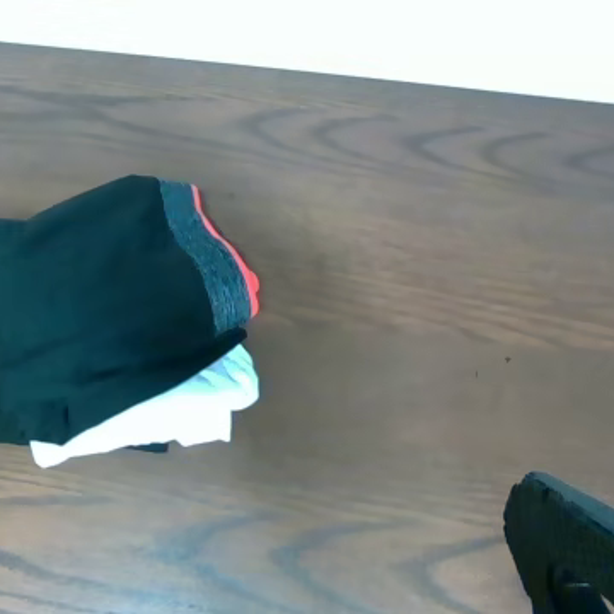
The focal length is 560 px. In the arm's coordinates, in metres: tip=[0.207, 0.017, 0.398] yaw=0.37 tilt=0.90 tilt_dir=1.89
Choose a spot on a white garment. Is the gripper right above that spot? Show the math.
White garment: at (188, 410)
Spot straight below the gripper: (213, 556)
Offset right in the picture ≈ -0.027 m
Offset up in the picture ≈ 0.113 m
Picture right, in the arm's axes = (cos(yaw), sin(yaw)) = (cos(0.37), sin(0.37)) = (0.932, 0.362)
Picture up, in the arm's axes = (-sin(yaw), cos(yaw)) = (-0.362, 0.932)
Move = offset right * picture right + offset up * picture up = -0.027 * (0.932, 0.362) + 0.113 * (-0.362, 0.932) = (-0.066, 0.096) m
New position = tip + move = (0.207, 0.017) + (-0.066, 0.096) = (0.141, 0.113) m
Distance to move = sqrt((-0.066)^2 + 0.096^2) = 0.116 m
Lined up (within 0.02 m)? 0.116 >= 0.02, so no
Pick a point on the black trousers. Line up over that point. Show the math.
Black trousers: at (75, 307)
Spot straight below the gripper: (213, 556)
Offset right in the picture ≈ -0.118 m
Offset up in the picture ≈ 0.175 m
Picture right, in the arm's axes = (cos(yaw), sin(yaw)) = (cos(0.37), sin(0.37)) = (0.932, 0.362)
Picture up, in the arm's axes = (-sin(yaw), cos(yaw)) = (-0.362, 0.932)
Move = offset right * picture right + offset up * picture up = -0.118 * (0.932, 0.362) + 0.175 * (-0.362, 0.932) = (-0.173, 0.120) m
New position = tip + move = (0.207, 0.017) + (-0.173, 0.120) = (0.034, 0.137) m
Distance to move = sqrt((-0.173)^2 + 0.120^2) = 0.211 m
Lined up to begin with (within 0.02 m)? 0.211 >= 0.02, so no
